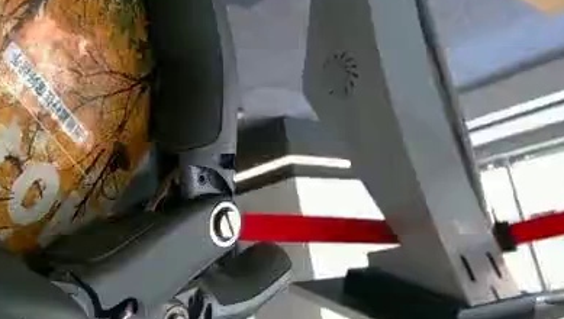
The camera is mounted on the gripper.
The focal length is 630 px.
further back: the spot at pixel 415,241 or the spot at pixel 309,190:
The spot at pixel 309,190
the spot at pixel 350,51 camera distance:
127 centimeters
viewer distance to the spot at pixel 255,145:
319 centimeters
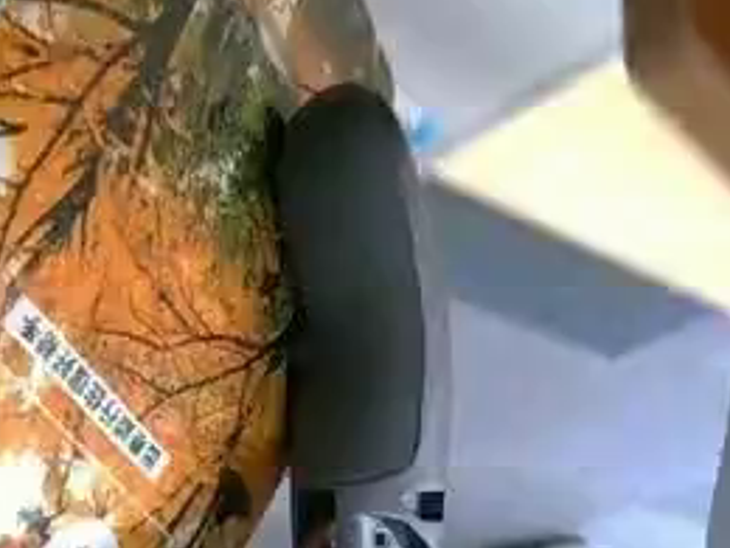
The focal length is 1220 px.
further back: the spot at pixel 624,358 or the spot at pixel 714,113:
The spot at pixel 624,358
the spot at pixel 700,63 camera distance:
5 centimeters
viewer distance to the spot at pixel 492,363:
204 centimeters
